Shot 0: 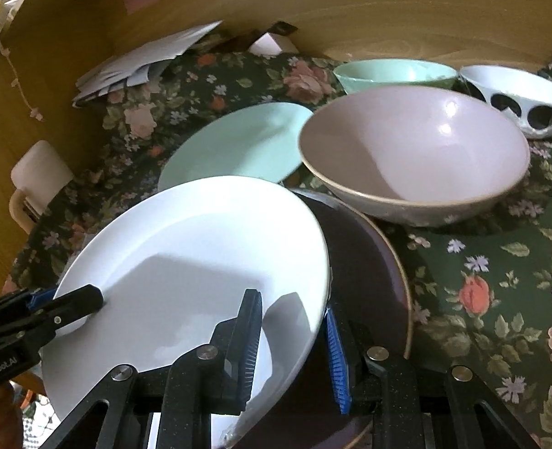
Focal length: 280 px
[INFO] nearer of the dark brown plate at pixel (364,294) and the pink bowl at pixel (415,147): the dark brown plate
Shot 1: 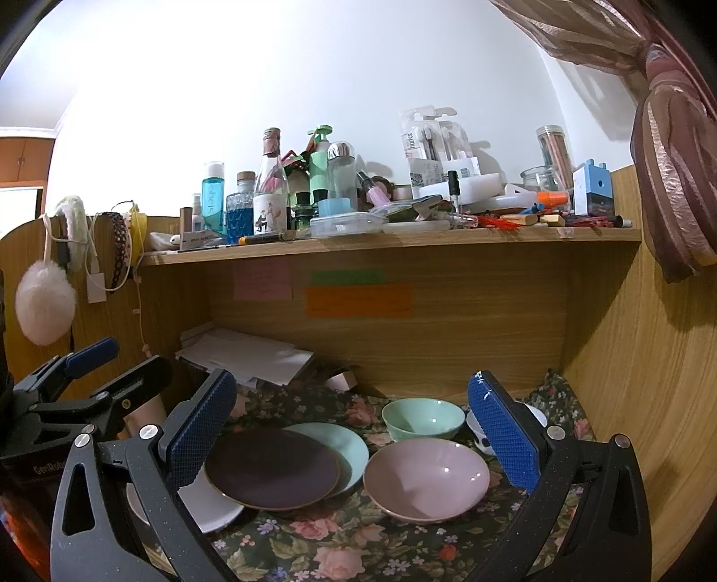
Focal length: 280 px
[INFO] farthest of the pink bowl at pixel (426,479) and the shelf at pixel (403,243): the pink bowl
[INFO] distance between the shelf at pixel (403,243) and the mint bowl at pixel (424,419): 0.355 m
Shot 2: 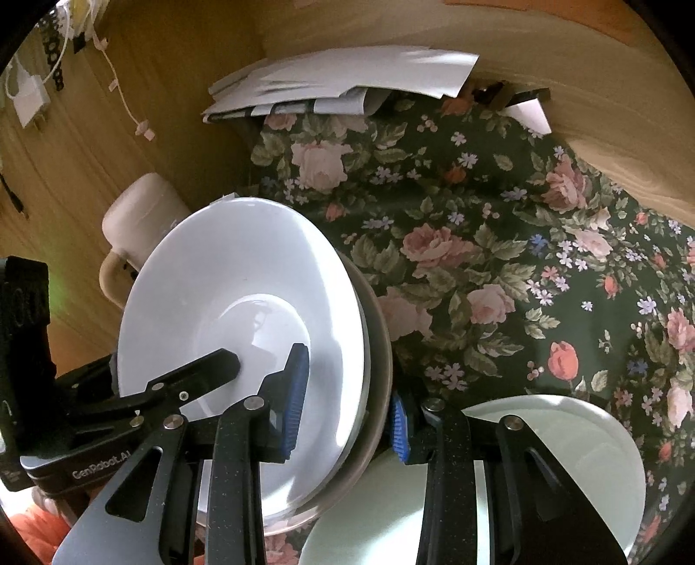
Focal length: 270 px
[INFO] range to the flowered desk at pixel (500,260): 0.182 m
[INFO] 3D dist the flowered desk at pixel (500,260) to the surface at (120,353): 0.264 m
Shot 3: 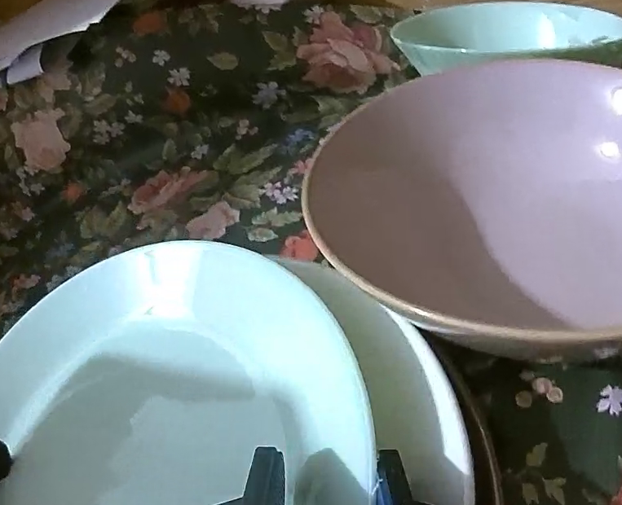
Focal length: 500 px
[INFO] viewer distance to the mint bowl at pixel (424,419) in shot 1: 0.468 m
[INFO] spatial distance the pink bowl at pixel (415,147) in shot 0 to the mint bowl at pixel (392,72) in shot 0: 0.173 m
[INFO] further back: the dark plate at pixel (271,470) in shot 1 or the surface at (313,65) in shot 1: the surface at (313,65) in shot 1
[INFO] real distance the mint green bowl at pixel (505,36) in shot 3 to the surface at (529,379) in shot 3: 0.256 m
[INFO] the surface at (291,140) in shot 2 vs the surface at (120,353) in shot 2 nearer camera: the surface at (120,353) in shot 2
